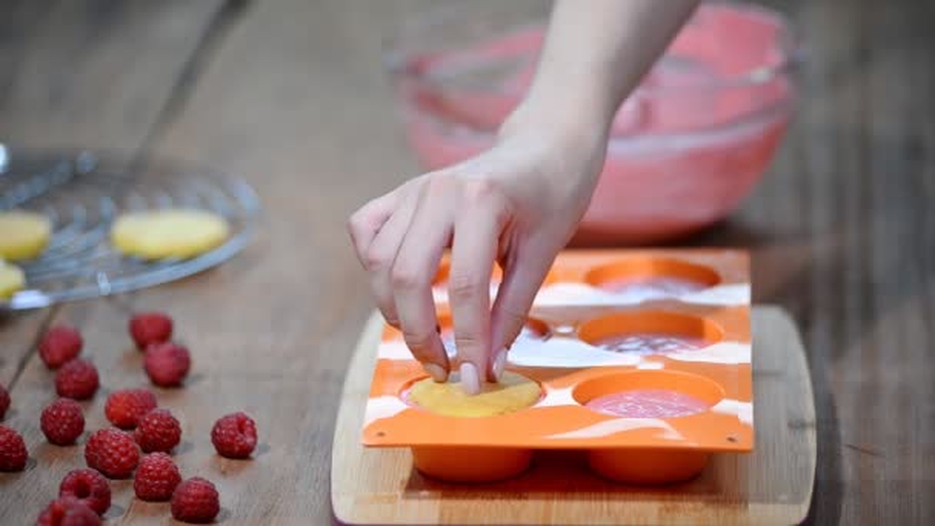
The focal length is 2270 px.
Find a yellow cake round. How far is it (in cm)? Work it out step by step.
Position in the image: (477, 403)
Edges: (409, 399), (540, 394)
Size in pixels = √((540 - 409)² + (399 - 394)²) = 131 px
Actual size ≈ 6.0 cm
Distance from the camera = focal length × actual size / size in pixels = 2270 × 6.0 / 131 = 104.0 cm
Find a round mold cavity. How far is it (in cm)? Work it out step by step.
Position in the image: (649, 394)
Edges: (572, 394), (723, 394)
Size in pixels = 723 - 572 = 151 px
Actual size ≈ 7.0 cm
Distance from the camera = focal length × actual size / size in pixels = 2270 × 7.0 / 151 = 105.2 cm
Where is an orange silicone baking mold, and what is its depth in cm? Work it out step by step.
Position in the image: (594, 376)
Edges: (363, 434), (748, 332)
Size in pixels = √((748 - 363)² + (434 - 332)²) = 398 px
Actual size ≈ 18.6 cm
Distance from the camera = focal length × actual size / size in pixels = 2270 × 18.6 / 398 = 106.1 cm
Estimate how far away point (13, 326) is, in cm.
127.3
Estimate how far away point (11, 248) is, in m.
1.334
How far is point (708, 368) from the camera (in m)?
1.061
